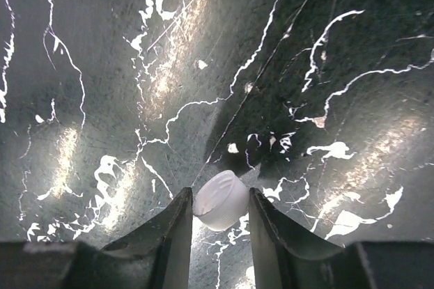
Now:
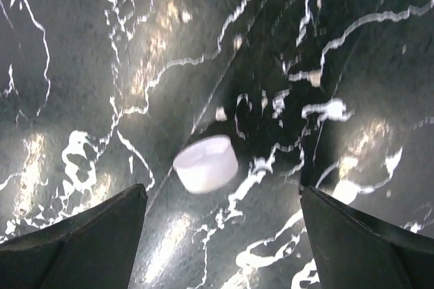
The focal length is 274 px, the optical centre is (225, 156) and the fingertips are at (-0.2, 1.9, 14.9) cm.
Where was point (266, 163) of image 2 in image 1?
[274, 191]
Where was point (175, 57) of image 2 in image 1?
[192, 98]
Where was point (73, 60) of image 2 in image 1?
[104, 97]
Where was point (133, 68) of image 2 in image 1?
[156, 105]
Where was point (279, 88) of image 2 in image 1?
[285, 127]
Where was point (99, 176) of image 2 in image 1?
[126, 193]
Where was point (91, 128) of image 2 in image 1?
[119, 153]
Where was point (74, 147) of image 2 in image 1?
[104, 168]
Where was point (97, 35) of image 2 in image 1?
[124, 77]
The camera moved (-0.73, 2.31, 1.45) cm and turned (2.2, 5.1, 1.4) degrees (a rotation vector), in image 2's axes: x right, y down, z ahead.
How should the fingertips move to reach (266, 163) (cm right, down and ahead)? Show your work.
Same point in image 1: (274, 191)
Lens distortion: small
With the camera's turn undone = (274, 191) rotated by (-2.2, -5.1, -1.4) degrees = (250, 200)
Shift in y = 200 - 163 = 37 px
Pixels from centre = 200 - 156 = 44 px
Depth = (focal length × move down - pixels from centre × move ahead) / shift = (274 × 2.31 - 44 × 1.45) / 37 = (632.94 - 63.8) / 37 = 569.14 / 37 = 15.4 cm
Right of the camera = (x - centre x) × depth / focal length = (266 - 225) × 15.4 / 274 = 2.3 cm
Down from the camera = (y - centre y) × depth / focal length = (163 - 156) × 15.4 / 274 = 0.4 cm
Offset = (right, down, depth) - fingertips = (2.3, 0.4, 15.4) - (-0.2, 1.9, 14.9) = (2.5, -1.5, 0.5) cm
Would the fingertips close on that exact spot? maybe
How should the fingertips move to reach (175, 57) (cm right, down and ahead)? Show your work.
Same point in image 1: (192, 98)
Lens distortion: small
With the camera's turn undone = (192, 98) rotated by (-2.2, -5.1, -1.4) degrees = (166, 109)
Shift in y = 109 - 57 = 52 px
Pixels from centre = 109 - 156 = -47 px
Depth = (focal length × move down - pixels from centre × move ahead) / shift = (274 × 2.31 - (-47) × 1.45) / 52 = (632.94 - (-68.15)) / 52 = 701.09 / 52 = 13.5 cm
Right of the camera = (x - centre x) × depth / focal length = (175 - 225) × 13.5 / 274 = -2.5 cm
Down from the camera = (y - centre y) × depth / focal length = (57 - 156) × 13.5 / 274 = -4.9 cm
Offset = (right, down, depth) - fingertips = (-2.5, -4.9, 13.5) - (-0.2, 1.9, 14.9) = (-2.3, -6.8, -1.4) cm
Would the fingertips close on that exact spot? no
